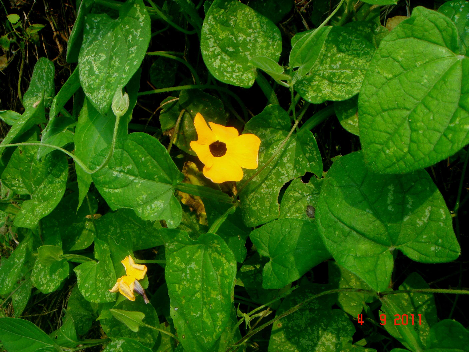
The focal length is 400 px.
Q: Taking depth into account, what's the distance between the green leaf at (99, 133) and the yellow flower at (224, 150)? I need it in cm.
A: 8.4 cm.
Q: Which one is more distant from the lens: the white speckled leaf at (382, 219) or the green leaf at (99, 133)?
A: The green leaf.
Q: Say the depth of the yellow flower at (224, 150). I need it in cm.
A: 24.1 cm.
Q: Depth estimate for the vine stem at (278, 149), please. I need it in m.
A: 0.237 m.
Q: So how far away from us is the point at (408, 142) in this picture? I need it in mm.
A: 191 mm.
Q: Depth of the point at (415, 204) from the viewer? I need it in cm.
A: 21.1 cm.
